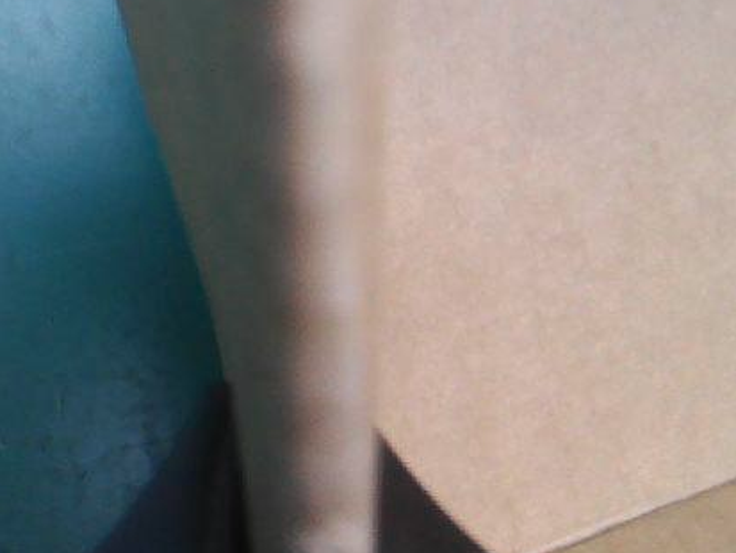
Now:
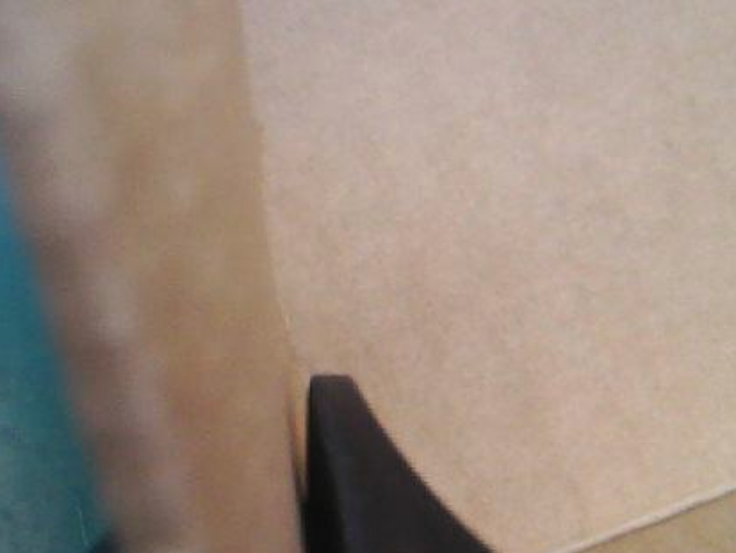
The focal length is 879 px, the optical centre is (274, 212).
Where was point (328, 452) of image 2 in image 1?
on the gripper
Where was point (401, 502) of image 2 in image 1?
on the gripper
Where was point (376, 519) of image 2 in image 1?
on the gripper
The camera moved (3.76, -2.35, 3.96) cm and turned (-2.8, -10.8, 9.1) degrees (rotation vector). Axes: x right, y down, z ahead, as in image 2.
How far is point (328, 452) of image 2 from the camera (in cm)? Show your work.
Same point in image 1: it moves with the camera, so can't triangulate
Depth by eye ≈ 9.5 cm
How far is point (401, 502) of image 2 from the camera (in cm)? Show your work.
Same point in image 1: it moves with the camera, so can't triangulate
Depth by eye ≈ 8.5 cm
